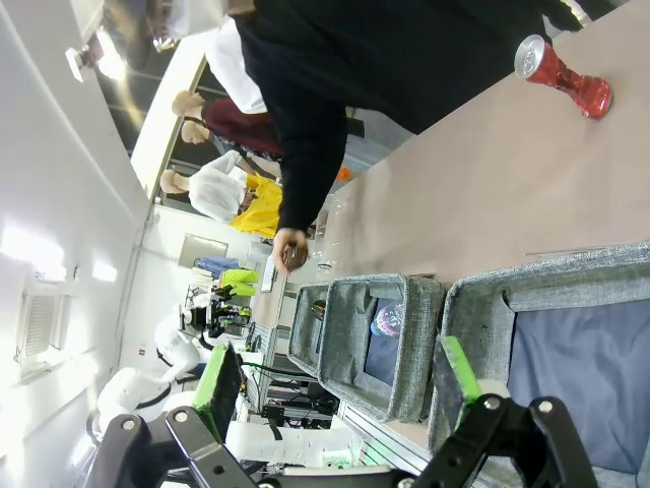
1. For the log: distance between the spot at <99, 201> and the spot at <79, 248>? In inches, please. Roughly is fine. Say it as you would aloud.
Twenty-two inches
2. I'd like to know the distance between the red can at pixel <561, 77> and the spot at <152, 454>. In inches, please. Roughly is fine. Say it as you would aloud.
Seventeen inches
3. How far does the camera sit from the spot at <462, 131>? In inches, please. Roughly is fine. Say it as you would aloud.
Twenty-four inches
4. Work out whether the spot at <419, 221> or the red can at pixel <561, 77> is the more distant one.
The spot at <419, 221>
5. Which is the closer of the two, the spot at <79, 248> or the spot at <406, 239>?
The spot at <406, 239>
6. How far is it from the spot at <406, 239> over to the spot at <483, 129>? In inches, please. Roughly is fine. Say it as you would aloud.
Eleven inches
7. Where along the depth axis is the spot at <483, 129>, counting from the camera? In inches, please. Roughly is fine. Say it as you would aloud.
Twenty-two inches
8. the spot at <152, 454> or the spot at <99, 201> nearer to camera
The spot at <152, 454>
